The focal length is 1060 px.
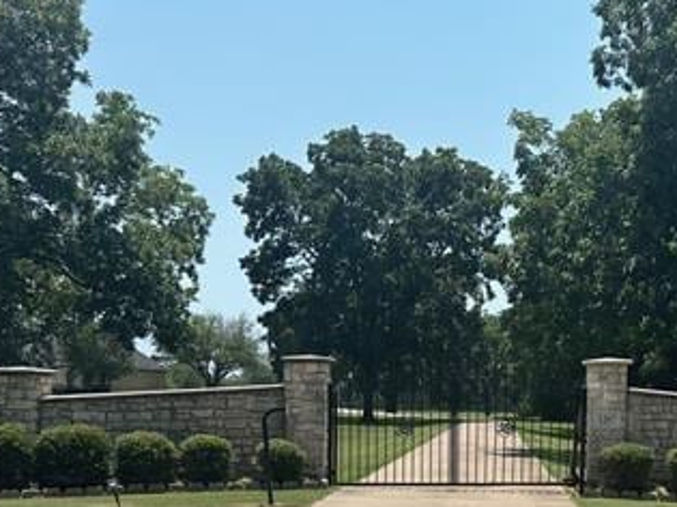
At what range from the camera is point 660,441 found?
49.4 ft

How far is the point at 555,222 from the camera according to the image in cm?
2929

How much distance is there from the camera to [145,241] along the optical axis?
30.6 metres

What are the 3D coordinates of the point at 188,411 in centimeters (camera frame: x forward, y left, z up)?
(1617, 224, -238)

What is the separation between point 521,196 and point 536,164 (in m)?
1.15

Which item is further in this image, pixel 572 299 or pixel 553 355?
pixel 553 355

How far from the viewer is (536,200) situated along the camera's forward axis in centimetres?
3117

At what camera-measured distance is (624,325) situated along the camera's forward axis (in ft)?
83.3

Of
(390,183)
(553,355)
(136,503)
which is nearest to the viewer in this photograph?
(136,503)

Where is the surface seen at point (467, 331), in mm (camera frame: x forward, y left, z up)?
(48620, -5978, -3635)

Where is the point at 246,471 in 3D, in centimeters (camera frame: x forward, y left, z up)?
(1586, 136, -325)

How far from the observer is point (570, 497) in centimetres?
1415

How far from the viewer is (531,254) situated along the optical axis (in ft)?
105

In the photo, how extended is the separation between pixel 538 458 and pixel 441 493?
26.3 ft

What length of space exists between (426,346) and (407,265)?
3743 mm

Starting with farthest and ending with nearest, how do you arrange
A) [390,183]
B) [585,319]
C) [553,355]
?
[390,183] → [553,355] → [585,319]

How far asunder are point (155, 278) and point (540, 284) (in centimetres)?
1141

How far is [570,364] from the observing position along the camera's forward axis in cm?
3868

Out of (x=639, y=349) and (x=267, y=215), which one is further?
(x=267, y=215)

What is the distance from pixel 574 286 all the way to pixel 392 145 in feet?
72.6

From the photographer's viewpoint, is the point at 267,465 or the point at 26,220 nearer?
the point at 267,465

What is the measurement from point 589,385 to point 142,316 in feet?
57.3

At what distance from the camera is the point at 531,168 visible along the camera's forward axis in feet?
109
